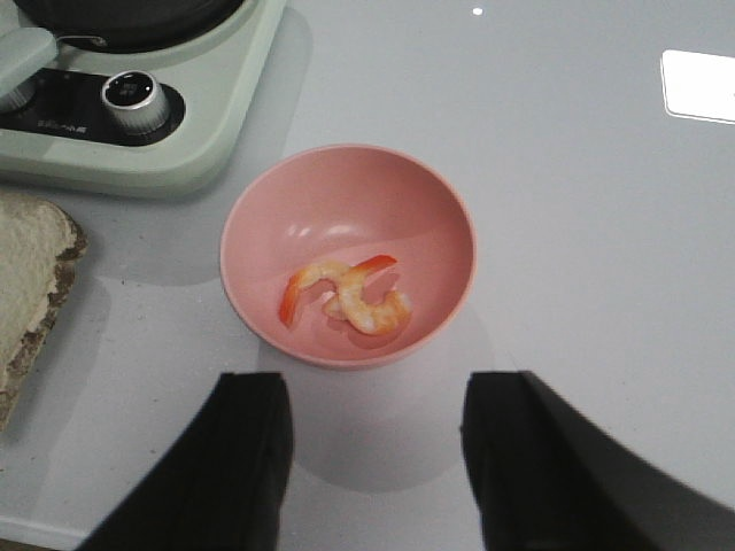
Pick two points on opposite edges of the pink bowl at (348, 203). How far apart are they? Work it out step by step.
Real size ≈ 13.0 cm
Edge pixels: (221, 256), (474, 256)
Size in the image = 474 − 221 = 253 px
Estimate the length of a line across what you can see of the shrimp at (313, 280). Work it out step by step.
Real size ≈ 4.7 cm
Edge pixels: (278, 312), (335, 260)
Size in the image = √((335 − 278)² + (312 − 260)²) = 77 px
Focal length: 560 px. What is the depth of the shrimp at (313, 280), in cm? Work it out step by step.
Depth = focal length × real size / size in the image = 560 × 4.7 / 77 = 34.2 cm
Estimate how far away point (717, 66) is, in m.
0.439
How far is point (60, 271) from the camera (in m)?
0.311
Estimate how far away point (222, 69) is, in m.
0.357
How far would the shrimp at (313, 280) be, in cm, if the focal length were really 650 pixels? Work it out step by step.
Depth = focal length × real size / size in the image = 650 × 4.7 / 77 = 39.7 cm
